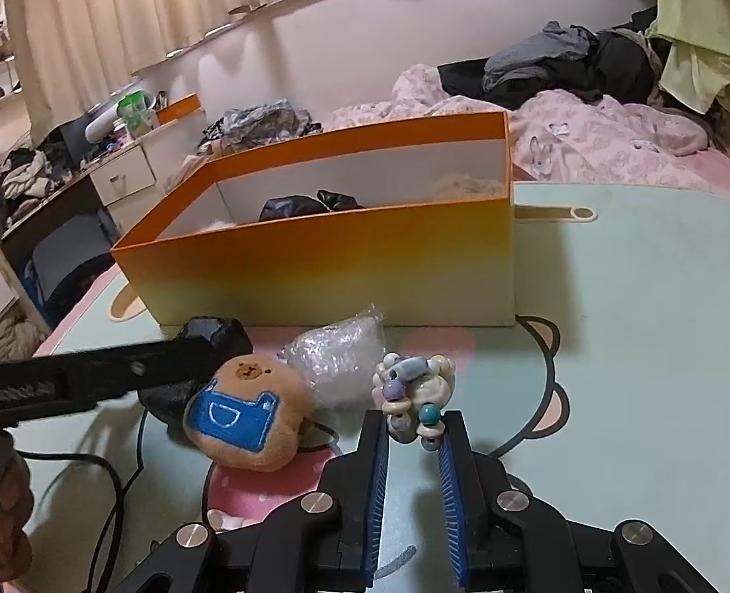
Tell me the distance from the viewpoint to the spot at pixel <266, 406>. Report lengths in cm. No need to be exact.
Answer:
14cm
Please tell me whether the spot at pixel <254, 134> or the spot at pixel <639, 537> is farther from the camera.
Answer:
The spot at pixel <254, 134>
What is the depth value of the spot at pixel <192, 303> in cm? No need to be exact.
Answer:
22cm
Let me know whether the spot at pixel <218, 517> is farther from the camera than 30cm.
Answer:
No
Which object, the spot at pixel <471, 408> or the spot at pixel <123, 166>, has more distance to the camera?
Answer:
The spot at pixel <123, 166>
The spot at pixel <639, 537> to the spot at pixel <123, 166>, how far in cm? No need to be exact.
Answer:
156cm
